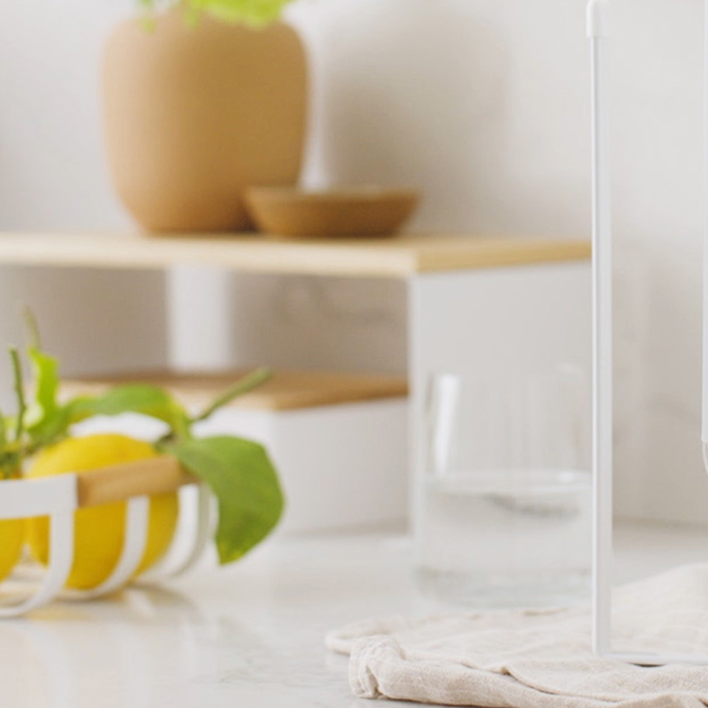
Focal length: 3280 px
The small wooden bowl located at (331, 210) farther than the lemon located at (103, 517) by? 0.3 m.
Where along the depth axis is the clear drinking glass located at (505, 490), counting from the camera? 1.4 m.
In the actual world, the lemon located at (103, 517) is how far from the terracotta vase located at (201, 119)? 0.4 m.
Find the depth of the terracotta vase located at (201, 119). 1.8 m.
